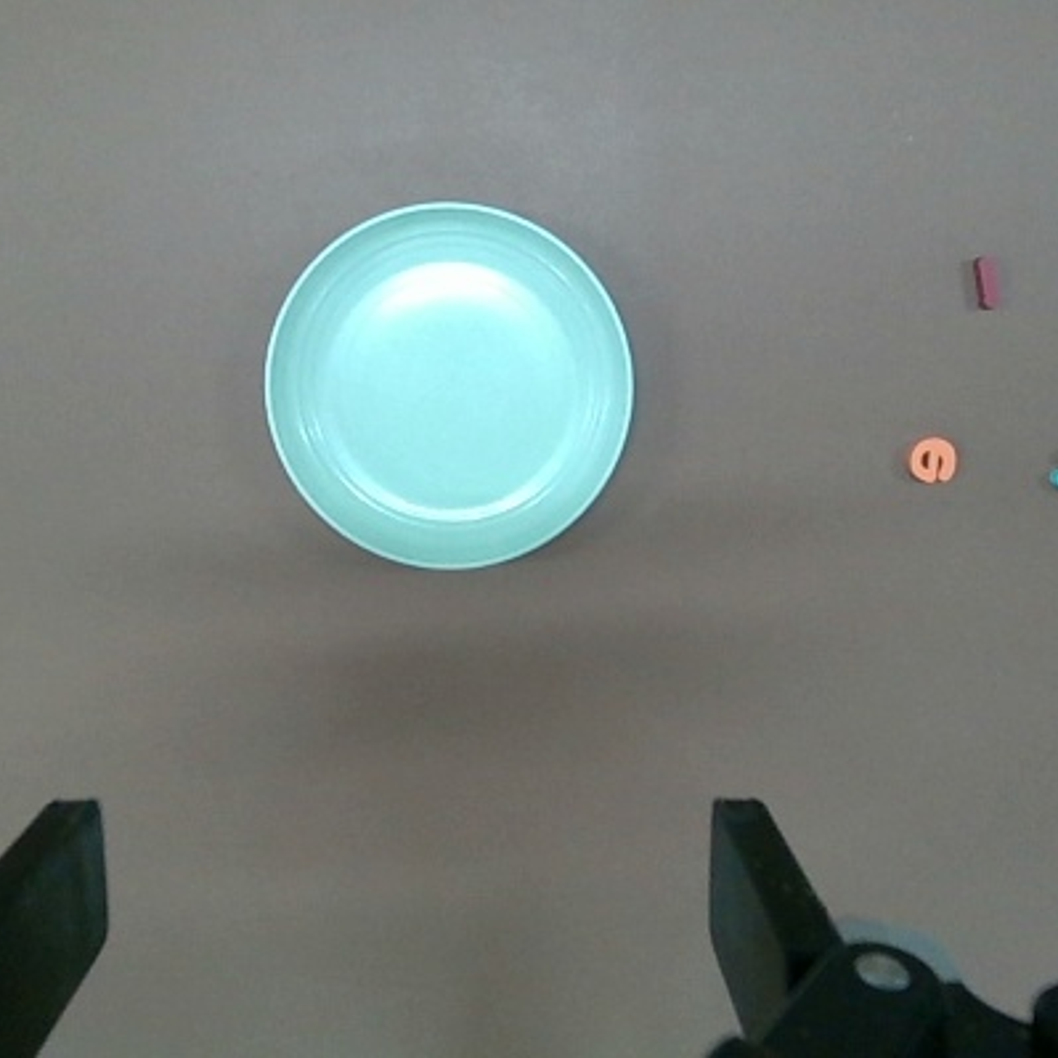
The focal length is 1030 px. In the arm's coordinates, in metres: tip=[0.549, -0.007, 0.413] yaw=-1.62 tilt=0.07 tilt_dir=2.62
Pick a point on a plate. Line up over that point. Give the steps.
Plate: pixel (446, 353)
Spot straight below the gripper: (482, 429)
Error right in the image ≈ -0.019 m
Error up in the image ≈ 0.042 m
Image right, in the arm's axes = (cos(yaw), sin(yaw)) = (cos(-1.62), sin(-1.62)) = (-0.049, -0.999)
Image up, in the arm's axes = (-sin(yaw), cos(yaw)) = (0.999, -0.049)
Move = error right × image right + error up × image up = -0.019 × (-0.049, -0.999) + 0.042 × (0.999, -0.049) = (0.043, 0.017) m
Goal = tip + move = (0.549, -0.007) + (0.043, 0.017) = (0.592, 0.010) m
Length of the move = √(0.043² + 0.017²) = 0.046 m
Lined up before the move (within 0.02 m)? 0.046 ≥ 0.02, so no
